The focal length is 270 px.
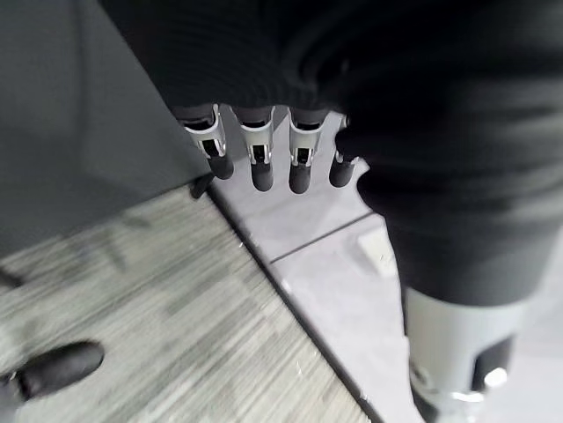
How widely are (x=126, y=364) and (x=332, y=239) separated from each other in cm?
48.9

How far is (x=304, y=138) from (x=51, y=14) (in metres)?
0.137

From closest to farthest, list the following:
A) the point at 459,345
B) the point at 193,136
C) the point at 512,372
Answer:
1. the point at 459,345
2. the point at 193,136
3. the point at 512,372

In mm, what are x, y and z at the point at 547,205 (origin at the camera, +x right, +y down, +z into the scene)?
(57, -5, 61)

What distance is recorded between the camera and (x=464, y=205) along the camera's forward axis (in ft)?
0.203

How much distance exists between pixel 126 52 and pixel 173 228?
22.16 inches

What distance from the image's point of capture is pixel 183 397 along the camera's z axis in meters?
0.590

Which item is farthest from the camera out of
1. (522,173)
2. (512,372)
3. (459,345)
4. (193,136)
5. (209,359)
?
(209,359)

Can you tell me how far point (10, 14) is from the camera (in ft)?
0.389

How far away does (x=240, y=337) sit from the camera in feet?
2.275

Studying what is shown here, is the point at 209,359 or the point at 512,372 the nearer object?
the point at 512,372

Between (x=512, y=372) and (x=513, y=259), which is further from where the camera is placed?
(x=512, y=372)

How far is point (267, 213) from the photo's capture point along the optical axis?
68.9cm

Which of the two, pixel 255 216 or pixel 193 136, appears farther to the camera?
pixel 255 216

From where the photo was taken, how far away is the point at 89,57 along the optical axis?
0.162m

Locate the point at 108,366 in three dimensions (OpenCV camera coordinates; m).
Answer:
(-0.352, 0.272, 0.542)

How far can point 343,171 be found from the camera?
0.159m

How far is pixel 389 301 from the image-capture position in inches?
21.56

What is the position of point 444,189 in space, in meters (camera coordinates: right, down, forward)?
(0.035, -0.008, 0.061)

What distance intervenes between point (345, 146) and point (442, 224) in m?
0.032

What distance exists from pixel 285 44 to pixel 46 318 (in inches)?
26.61

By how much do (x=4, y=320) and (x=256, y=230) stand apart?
0.522 meters

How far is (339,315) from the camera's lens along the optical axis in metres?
0.673
